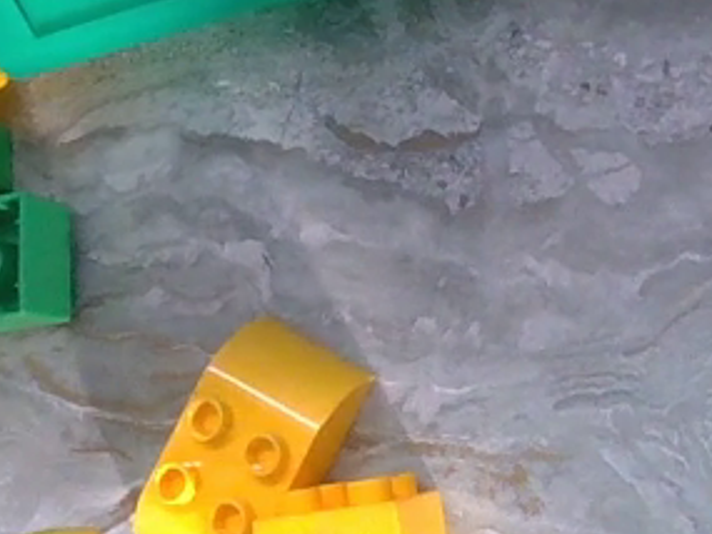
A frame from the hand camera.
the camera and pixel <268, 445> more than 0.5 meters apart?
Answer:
No.
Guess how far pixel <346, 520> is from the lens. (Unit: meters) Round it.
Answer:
0.20 meters.
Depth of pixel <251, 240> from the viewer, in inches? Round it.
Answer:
10 inches.
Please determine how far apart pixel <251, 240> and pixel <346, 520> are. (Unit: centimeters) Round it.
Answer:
8 centimeters.
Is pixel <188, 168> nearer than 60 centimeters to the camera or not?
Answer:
Yes.
